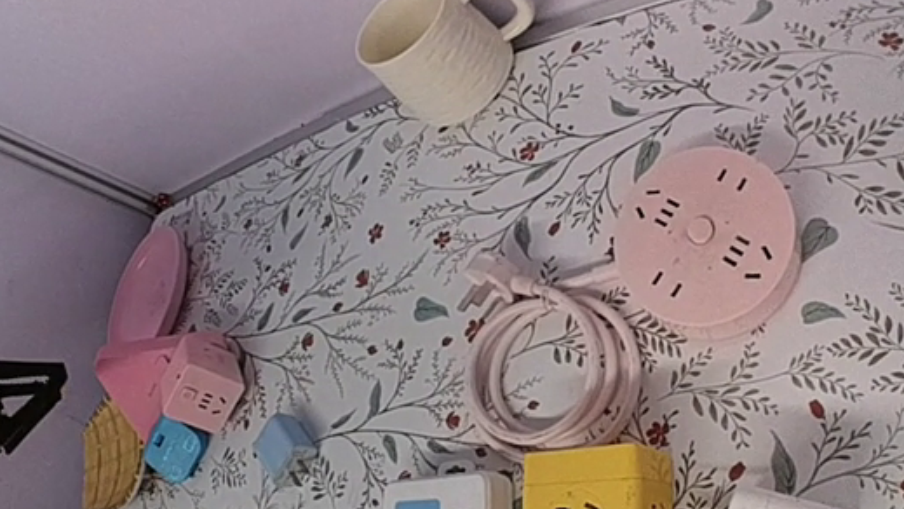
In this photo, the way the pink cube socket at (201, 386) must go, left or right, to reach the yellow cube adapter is right.
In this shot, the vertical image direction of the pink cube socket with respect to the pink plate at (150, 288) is down.
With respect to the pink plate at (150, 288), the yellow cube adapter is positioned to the right in the frame.
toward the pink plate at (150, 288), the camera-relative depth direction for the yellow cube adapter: farther
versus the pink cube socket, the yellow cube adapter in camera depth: closer
